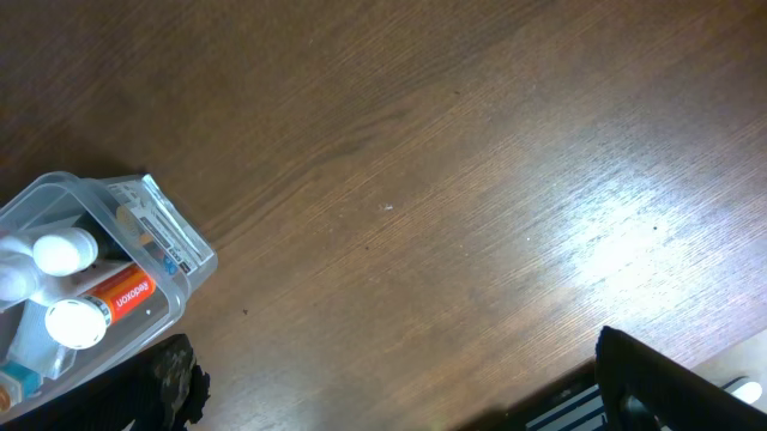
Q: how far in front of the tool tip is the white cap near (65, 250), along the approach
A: 14.6 centimetres in the pointing direction.
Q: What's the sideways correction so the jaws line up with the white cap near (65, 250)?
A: Best guess: 20.7 centimetres to the left.
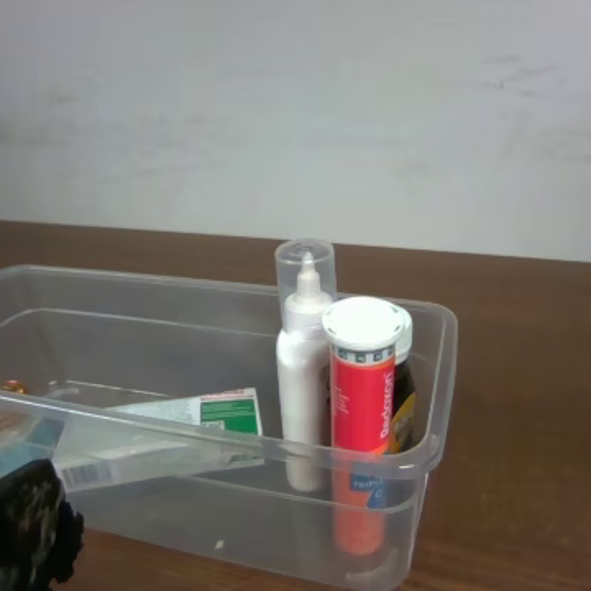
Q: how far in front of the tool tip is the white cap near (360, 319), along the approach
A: 12.5 centimetres in the pointing direction.
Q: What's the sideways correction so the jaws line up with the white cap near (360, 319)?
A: Best guess: 1.7 centimetres to the right.
